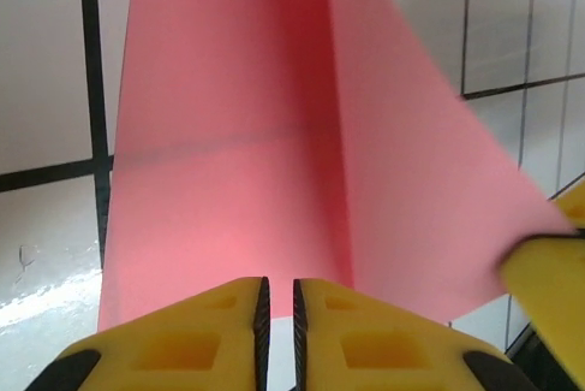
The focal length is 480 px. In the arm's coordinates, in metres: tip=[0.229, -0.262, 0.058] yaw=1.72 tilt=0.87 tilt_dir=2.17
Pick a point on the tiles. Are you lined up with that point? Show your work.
Tiles: pixel (169, 237)
Spot straight below the gripper: (149, 238)
Error right in the picture ≈ 0.006 m
Error up in the picture ≈ -0.001 m
Picture right, in the arm's axes = (cos(yaw), sin(yaw)) = (cos(1.72), sin(1.72)) = (-0.149, 0.989)
Picture up, in the arm's axes = (-sin(yaw), cos(yaw)) = (-0.989, -0.149)
Move = error right × picture right + error up × picture up = 0.006 × (-0.149, 0.989) + (-0.001) × (-0.989, -0.149) = (0.000, 0.006) m
Target = tip + move = (0.229, -0.262) + (0.000, 0.006) = (0.229, -0.256) m
Distance to move = √(0.000² + 0.006²) = 0.006 m
Lined up (within 0.02 m)? 0.006 < 0.02, so yes
